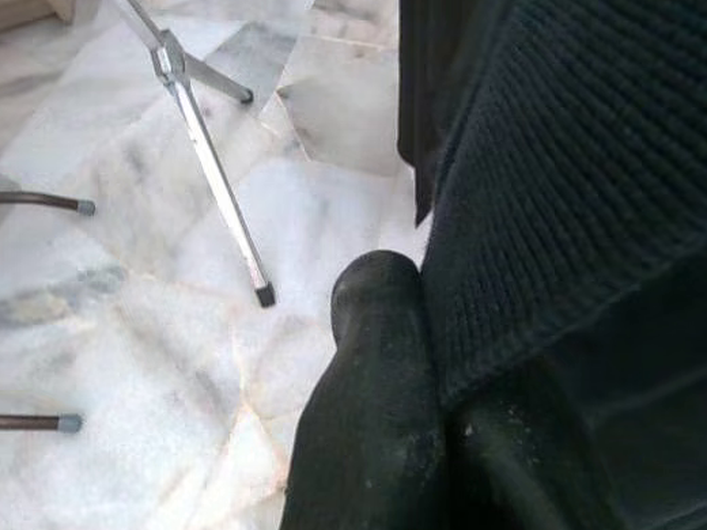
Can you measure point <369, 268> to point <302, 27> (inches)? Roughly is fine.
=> 46 inches
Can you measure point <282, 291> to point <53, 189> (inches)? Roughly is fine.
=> 20 inches
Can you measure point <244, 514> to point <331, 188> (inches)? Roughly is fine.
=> 20 inches
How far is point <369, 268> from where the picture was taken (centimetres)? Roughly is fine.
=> 9 centimetres
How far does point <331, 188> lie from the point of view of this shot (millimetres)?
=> 922 millimetres
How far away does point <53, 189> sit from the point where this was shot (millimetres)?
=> 1038 millimetres
